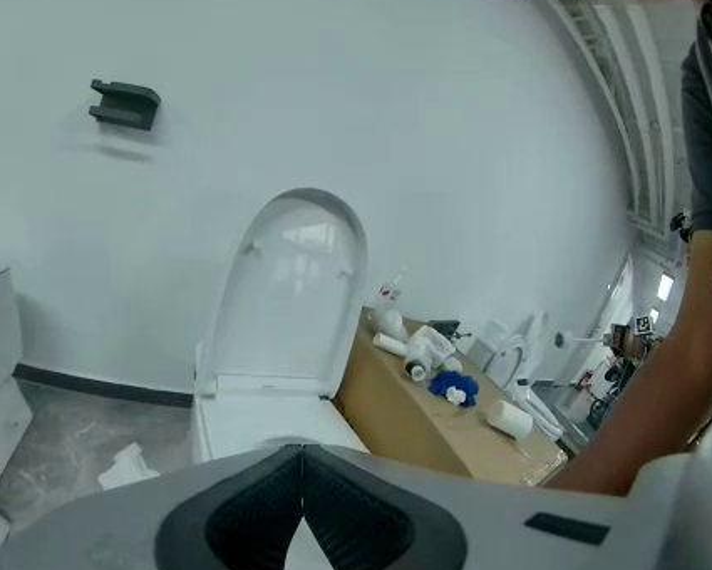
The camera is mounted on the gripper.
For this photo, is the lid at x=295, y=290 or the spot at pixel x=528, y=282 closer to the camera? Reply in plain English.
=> Depth-wise, of the lid at x=295, y=290 and the spot at pixel x=528, y=282, the nearer is the lid at x=295, y=290.
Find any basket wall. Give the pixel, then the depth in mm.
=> The camera can't see the basket wall from here.
